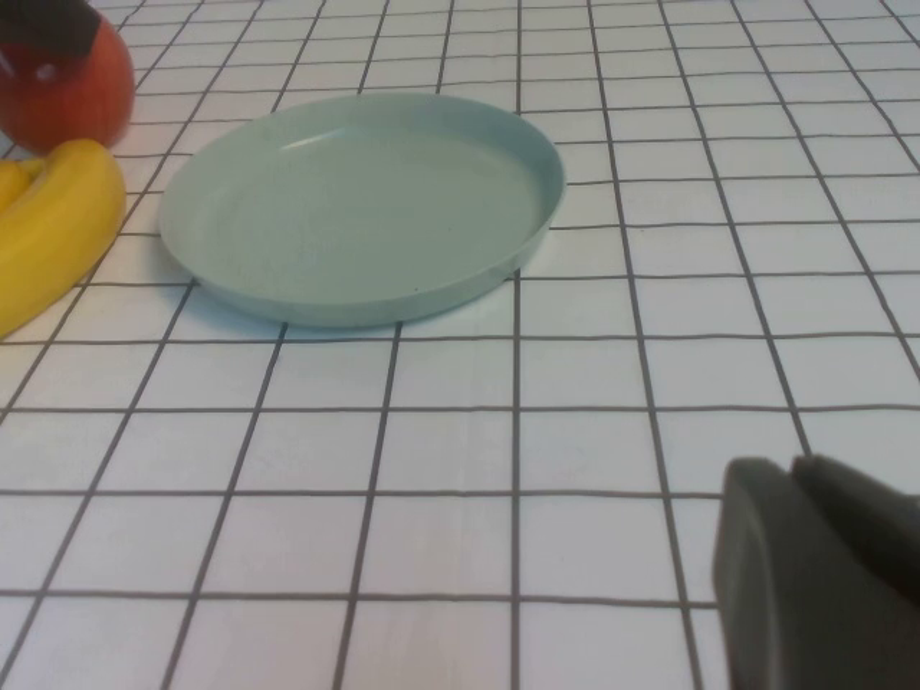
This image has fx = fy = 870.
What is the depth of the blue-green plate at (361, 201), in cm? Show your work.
True size ≈ 18.2 cm
Edges: (158, 226), (562, 195)
Apparent size = √((562 − 158)² + (226 − 195)²) = 405 px
Distance from the camera = focal length × true size ÷ apparent size = 870 × 18.2 ÷ 405 = 39.1 cm
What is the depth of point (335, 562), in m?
0.27
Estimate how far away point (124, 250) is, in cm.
40.8
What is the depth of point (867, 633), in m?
0.07
